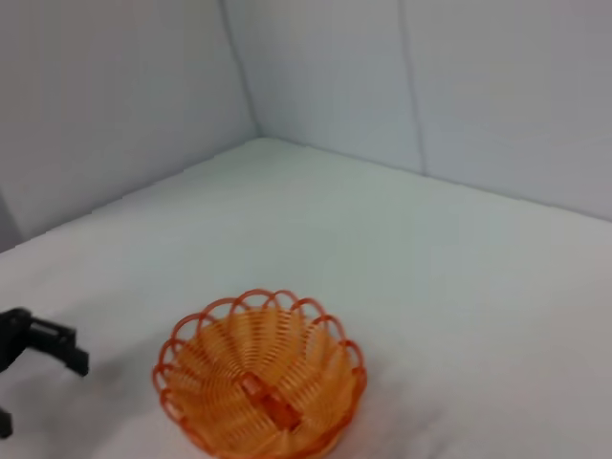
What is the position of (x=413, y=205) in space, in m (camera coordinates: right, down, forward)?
(0.111, -0.028, 0.633)

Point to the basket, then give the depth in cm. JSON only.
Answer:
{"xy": [263, 383], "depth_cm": 42.6}

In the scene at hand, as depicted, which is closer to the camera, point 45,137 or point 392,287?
point 392,287

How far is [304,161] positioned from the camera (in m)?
0.846

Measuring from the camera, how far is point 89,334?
56.7cm

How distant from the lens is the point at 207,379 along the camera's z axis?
43.9cm

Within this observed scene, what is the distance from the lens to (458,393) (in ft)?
1.249

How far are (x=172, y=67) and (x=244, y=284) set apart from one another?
472mm

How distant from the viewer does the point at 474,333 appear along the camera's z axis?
427 millimetres

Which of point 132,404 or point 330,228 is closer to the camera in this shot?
point 132,404

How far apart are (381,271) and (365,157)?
0.915 feet

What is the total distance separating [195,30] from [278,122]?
0.189m

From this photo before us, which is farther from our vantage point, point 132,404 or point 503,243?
point 503,243

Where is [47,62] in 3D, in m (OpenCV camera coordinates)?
(-0.367, -0.234, 0.811)

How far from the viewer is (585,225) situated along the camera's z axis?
0.515 metres

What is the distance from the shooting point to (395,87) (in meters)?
0.660

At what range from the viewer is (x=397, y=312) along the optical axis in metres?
0.473

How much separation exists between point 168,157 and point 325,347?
0.616 meters
